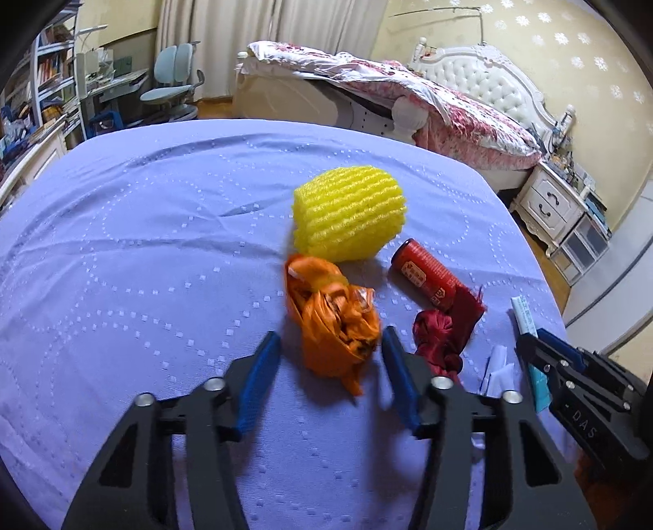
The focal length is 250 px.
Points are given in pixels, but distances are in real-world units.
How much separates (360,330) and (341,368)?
21 mm

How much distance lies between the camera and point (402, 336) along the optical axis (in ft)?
0.453

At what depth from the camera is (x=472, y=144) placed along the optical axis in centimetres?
74.1

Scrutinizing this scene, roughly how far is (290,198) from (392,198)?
0.307ft

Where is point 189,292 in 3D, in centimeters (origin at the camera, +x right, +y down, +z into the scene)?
(-8.0, 1.1, 12.9)

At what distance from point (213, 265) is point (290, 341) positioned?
0.225 feet

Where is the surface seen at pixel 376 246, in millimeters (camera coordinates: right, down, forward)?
(29, -16, 146)

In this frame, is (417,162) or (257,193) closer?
(257,193)

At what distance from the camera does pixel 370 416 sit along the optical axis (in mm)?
107

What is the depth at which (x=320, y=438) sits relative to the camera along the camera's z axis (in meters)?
0.097

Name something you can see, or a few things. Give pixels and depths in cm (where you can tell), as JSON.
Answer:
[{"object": "lilac cloth", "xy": [143, 228], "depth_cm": 15.0}, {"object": "dark red cloth scrap", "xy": [439, 334], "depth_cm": 12.1}, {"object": "crumpled orange wrapper", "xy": [331, 322], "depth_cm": 10.0}, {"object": "red bottle", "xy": [425, 273], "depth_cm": 14.8}, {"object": "yellow foam net", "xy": [349, 212]}]

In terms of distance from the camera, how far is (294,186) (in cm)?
21.0

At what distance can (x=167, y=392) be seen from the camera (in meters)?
0.093

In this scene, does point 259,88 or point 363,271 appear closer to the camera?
point 363,271

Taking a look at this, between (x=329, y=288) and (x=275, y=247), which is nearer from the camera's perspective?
(x=329, y=288)

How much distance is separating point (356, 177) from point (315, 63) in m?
0.908

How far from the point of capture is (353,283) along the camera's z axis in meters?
0.155

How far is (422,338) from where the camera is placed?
0.421 feet
